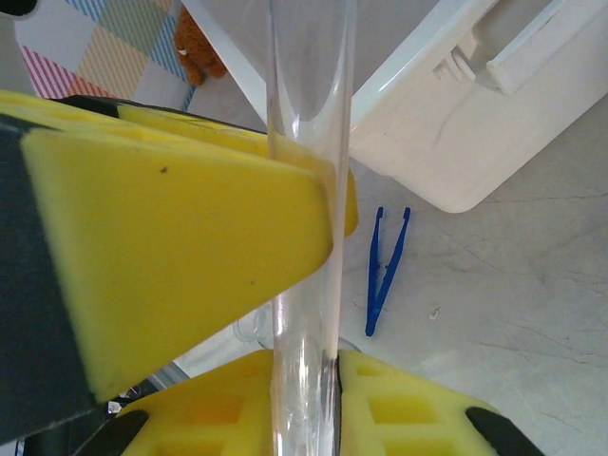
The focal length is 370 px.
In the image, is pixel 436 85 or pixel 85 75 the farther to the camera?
pixel 85 75

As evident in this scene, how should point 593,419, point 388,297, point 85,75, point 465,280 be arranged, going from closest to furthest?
point 593,419 → point 465,280 → point 388,297 → point 85,75

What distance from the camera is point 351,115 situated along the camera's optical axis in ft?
0.460

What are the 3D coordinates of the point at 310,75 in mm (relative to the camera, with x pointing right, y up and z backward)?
(2, 30, -71)

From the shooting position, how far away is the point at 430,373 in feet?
0.848

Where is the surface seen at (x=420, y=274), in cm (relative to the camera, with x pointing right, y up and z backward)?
(9.2, -3.4, -28.5)

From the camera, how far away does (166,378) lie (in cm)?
45.2

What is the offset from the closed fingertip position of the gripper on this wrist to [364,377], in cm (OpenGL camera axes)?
(1.2, 0.5, 1.8)

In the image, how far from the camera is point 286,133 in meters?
0.074

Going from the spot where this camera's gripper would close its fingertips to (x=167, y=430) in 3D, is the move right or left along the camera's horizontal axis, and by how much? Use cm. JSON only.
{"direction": "left", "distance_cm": 2.2}

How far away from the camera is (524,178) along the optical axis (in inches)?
10.08

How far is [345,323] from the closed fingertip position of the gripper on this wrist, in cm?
22.9

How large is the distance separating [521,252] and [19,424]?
0.269 metres

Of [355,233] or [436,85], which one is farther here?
[355,233]

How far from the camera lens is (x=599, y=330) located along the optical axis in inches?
8.15

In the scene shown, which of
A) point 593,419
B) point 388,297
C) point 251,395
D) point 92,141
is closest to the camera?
point 92,141

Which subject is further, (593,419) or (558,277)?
(558,277)

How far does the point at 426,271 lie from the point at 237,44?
20.4 centimetres

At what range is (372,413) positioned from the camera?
0.219ft

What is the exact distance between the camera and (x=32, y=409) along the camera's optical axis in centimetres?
4.3

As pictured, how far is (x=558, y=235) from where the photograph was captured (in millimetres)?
233

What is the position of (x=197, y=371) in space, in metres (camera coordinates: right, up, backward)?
(-0.116, -0.162, -0.422)

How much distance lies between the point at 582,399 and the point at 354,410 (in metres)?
0.212

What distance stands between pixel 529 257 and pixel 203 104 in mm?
531

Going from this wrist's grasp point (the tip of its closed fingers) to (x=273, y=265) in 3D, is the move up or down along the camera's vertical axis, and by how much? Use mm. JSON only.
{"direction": "up", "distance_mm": 30}

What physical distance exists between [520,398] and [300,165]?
0.748 ft

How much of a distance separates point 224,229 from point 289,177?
0.013m
